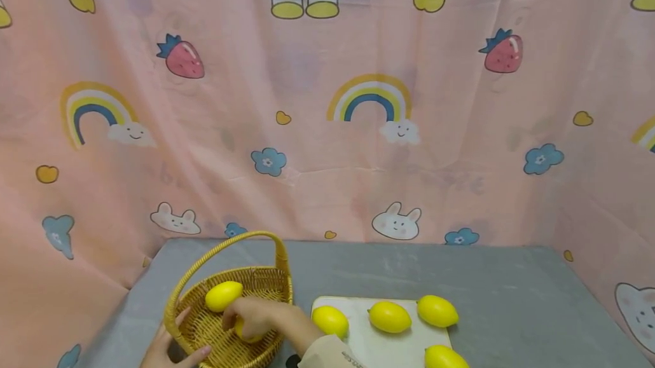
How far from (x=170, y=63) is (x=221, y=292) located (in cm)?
50.1

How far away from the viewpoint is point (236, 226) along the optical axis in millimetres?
804

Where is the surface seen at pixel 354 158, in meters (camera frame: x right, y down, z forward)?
(0.061, -0.067, 0.712)

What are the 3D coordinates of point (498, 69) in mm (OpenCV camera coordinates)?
(328, -245, 592)

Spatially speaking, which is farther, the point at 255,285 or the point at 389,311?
the point at 255,285

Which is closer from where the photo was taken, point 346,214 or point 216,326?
point 216,326

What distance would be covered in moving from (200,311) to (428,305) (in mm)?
451

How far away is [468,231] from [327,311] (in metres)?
0.43

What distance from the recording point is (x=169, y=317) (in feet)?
1.42

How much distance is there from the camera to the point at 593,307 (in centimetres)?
64.3

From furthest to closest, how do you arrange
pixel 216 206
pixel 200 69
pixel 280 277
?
pixel 216 206 → pixel 280 277 → pixel 200 69

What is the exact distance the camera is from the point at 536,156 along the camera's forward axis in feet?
2.23

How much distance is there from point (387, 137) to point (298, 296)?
429mm

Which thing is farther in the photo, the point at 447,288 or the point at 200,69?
the point at 447,288

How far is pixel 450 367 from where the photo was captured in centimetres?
50.5

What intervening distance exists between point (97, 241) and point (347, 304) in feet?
1.66

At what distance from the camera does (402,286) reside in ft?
2.24

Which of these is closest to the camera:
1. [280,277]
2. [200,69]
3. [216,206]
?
[200,69]

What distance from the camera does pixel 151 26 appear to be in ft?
1.76

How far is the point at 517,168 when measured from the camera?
69.3 centimetres

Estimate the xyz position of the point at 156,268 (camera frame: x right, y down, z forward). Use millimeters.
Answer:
(-407, 222, 729)

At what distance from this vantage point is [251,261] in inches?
29.66

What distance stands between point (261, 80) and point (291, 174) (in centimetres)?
24.1
